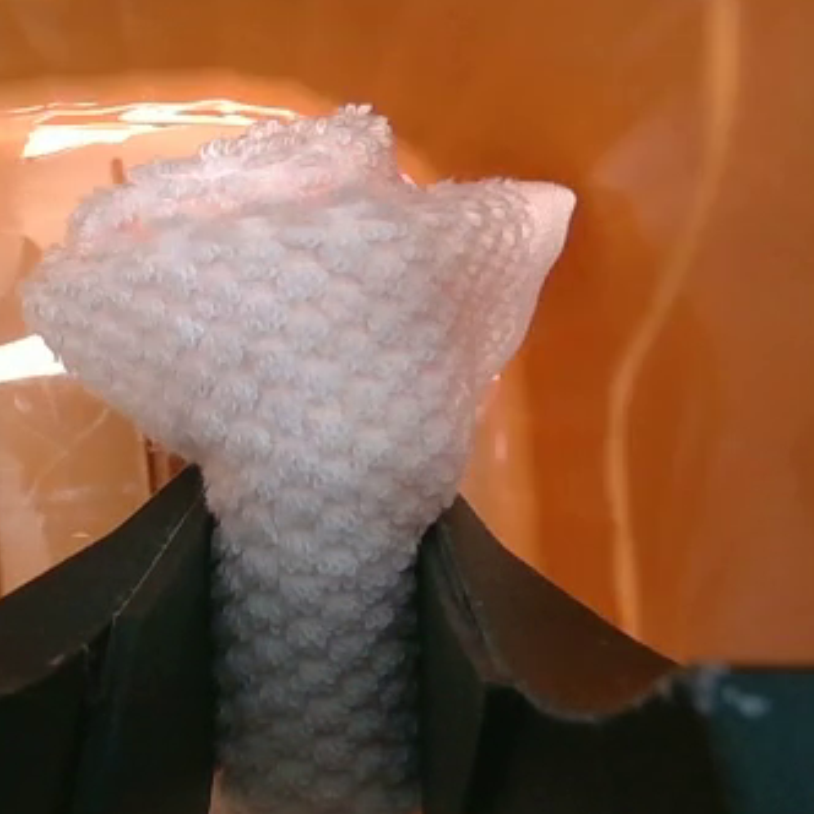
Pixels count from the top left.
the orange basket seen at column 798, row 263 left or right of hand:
right
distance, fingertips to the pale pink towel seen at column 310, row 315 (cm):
4.4
